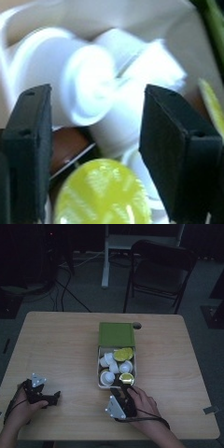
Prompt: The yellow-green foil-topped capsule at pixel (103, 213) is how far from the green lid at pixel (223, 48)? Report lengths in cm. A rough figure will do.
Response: They're about 14 cm apart.

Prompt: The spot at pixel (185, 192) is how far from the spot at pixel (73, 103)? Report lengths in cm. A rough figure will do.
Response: They're about 7 cm apart.

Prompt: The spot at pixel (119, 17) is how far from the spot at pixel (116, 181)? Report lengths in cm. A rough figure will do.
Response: They're about 10 cm apart.

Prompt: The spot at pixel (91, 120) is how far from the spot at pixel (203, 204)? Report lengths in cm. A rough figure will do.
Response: They're about 7 cm apart.

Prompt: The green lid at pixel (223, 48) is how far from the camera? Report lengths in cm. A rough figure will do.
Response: Maybe 22 cm.

